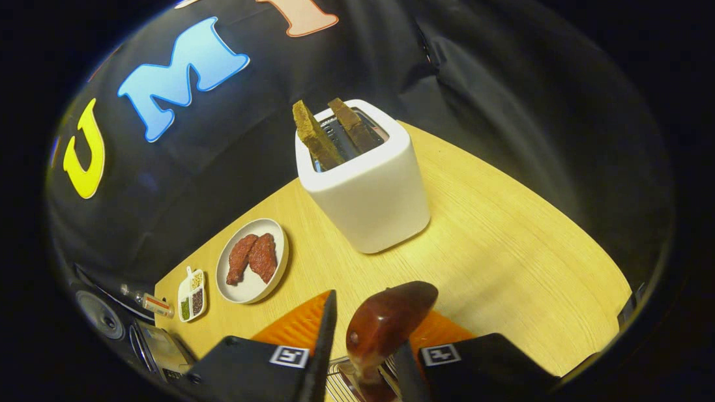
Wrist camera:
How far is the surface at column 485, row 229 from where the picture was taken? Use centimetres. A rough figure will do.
24 centimetres
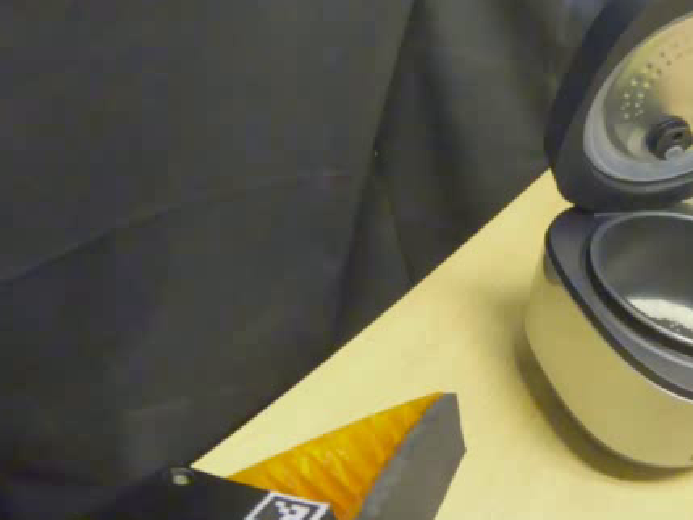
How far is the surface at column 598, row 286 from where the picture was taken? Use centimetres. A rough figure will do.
36 centimetres
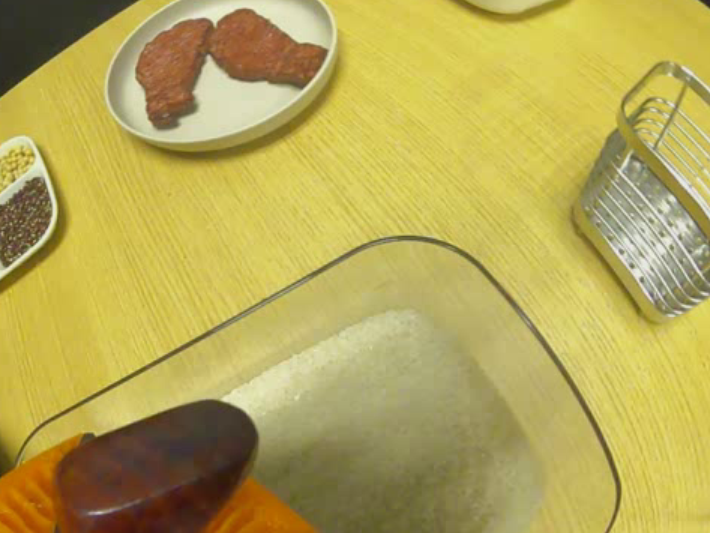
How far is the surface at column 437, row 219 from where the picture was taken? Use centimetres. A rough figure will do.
29 centimetres
